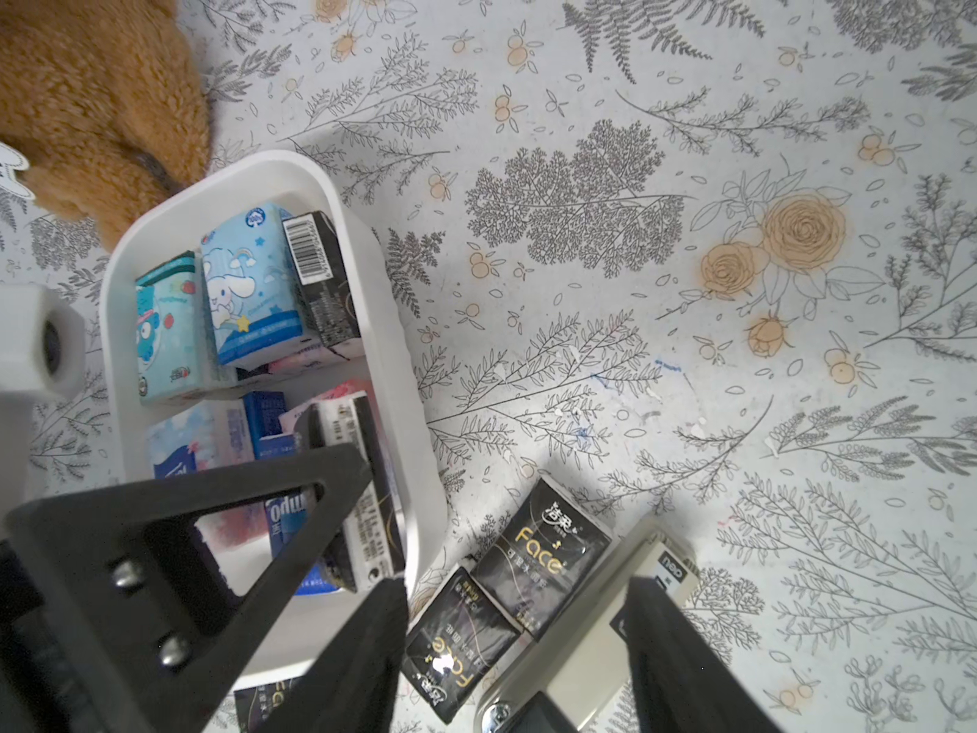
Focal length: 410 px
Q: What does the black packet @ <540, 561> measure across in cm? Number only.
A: 6.2
